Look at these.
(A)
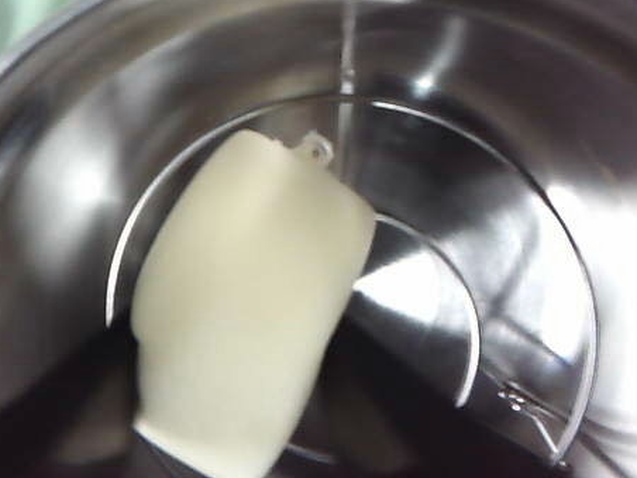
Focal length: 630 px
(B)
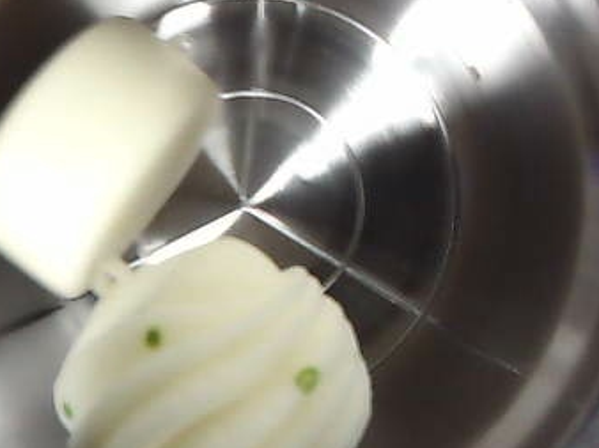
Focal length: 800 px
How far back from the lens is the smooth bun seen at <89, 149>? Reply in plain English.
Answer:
The z-distance from the camera to the smooth bun seen at <89, 149> is 17 centimeters.
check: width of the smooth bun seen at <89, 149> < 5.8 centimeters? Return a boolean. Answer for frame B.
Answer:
true
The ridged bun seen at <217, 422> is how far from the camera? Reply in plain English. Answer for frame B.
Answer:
The camera sees the ridged bun seen at <217, 422> at a depth of 10 centimeters.
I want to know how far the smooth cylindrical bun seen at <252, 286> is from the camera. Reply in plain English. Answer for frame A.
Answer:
The range from the camera to the smooth cylindrical bun seen at <252, 286> is 10 centimeters.
